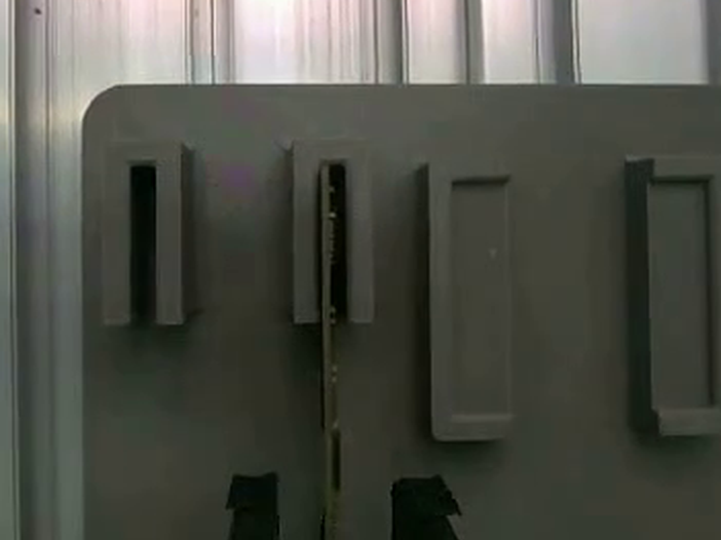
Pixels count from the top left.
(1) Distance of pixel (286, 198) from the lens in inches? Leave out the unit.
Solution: 6.9
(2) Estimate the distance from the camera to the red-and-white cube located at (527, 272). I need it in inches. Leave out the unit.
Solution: no red-and-white cube in this image
